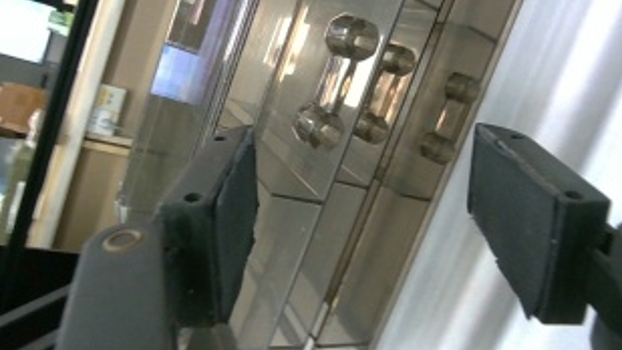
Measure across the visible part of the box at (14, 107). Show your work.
Physical size ≈ 14.3 cm
Opposite edges: (9, 128), (20, 85)
Size in the image = √((20 - 9)² + (128 - 85)²) = 44 px
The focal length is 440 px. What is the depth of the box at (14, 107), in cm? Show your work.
Distance from the camera = focal length × physical size / size in the image = 440 × 14.3 / 44 = 143.0 cm
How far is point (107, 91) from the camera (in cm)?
131.9
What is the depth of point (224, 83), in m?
0.132
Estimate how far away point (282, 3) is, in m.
0.133
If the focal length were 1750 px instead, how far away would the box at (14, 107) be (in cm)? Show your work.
Distance from the camera = focal length × physical size / size in the image = 1750 × 14.3 / 44 = 568.8 cm
